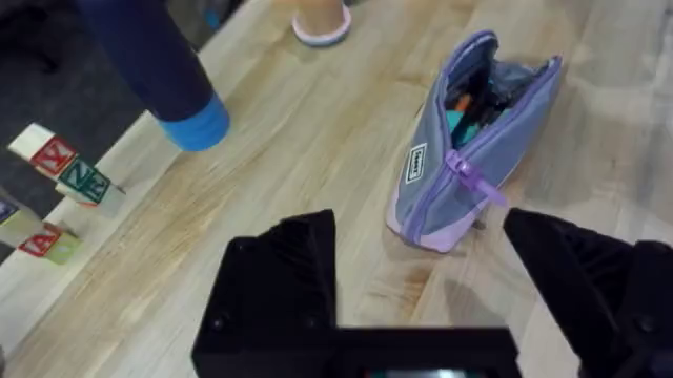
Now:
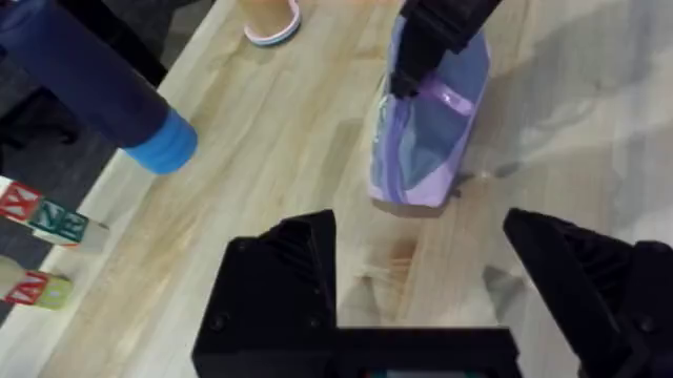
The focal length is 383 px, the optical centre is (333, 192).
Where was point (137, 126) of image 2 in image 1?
[181, 102]
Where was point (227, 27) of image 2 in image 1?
[274, 13]
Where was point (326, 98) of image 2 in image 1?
[364, 113]
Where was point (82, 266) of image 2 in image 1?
[92, 225]
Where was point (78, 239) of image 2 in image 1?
[98, 201]
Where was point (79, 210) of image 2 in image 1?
[98, 169]
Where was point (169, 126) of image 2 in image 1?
[209, 109]
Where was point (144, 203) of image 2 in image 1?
[166, 175]
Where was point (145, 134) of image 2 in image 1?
[185, 113]
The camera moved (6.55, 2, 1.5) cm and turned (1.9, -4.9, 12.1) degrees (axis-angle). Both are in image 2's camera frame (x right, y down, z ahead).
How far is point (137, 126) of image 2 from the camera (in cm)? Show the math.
Match in image 1: (181, 102)
Lens distortion: small
Without the rotation = (181, 102) rotated by (-1.9, 4.9, -12.1) degrees = (205, 147)
Shift in x = 205 − 137 = 68 px
Pixels from centre = 205 − 333 = -128 px
Depth = (focal length × move right − pixels from centre × move ahead) ÷ shift = (383 × 6.55 − (-128) × 1.5) ÷ 68 = (2508.65 − (-192)) ÷ 68 = 2700.65 ÷ 68 = 39.7 cm
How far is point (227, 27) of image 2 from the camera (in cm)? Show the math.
Match in image 1: (274, 13)
Lens distortion: small
Without the rotation = (274, 13) rotated by (-1.9, 4.9, -12.1) degrees = (274, 43)
Shift in x = 274 − 227 = 47 px
Pixels from centre = 274 − 333 = -59 px
Depth = (focal length × move right − pixels from centre × move ahead) ÷ shift = (383 × 6.55 − (-59) × 1.5) ÷ 47 = (2508.65 − (-88.5)) ÷ 47 = 2597.15 ÷ 47 = 55.3 cm
